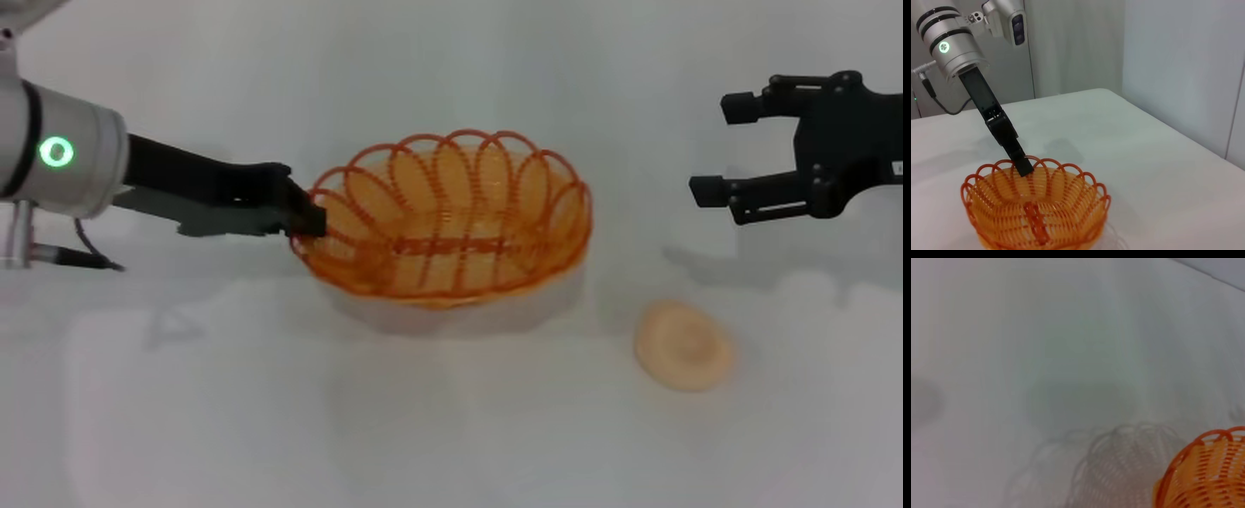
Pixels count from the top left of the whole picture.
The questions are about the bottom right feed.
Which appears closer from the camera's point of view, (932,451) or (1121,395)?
(932,451)

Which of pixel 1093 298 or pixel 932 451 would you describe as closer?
pixel 932 451

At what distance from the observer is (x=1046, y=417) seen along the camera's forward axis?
271 mm

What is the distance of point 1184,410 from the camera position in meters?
0.365

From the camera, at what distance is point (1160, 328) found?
15.56 inches

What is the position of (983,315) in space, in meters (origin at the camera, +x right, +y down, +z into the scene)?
(-0.079, -0.060, 0.279)

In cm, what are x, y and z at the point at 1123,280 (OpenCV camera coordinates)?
(6.0, -12.6, 38.8)

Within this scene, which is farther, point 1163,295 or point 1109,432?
point 1163,295

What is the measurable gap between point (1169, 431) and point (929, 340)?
0.246m

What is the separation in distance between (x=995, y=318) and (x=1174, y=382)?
21.5 centimetres

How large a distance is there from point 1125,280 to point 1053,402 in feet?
0.652

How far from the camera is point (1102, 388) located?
308 mm

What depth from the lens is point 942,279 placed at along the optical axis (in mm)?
275

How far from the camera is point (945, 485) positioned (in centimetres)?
21.7

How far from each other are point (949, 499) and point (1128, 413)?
0.176 m

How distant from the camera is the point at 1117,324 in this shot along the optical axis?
35.2 cm

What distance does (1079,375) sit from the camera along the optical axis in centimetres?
29.8

